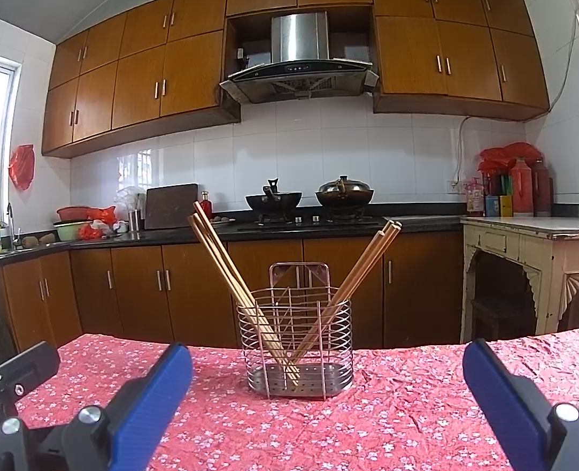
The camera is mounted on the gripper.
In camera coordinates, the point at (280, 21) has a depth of 1.70 metres.
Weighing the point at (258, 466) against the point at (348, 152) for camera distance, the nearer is the point at (258, 466).
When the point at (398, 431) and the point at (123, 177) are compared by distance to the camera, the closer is the point at (398, 431).
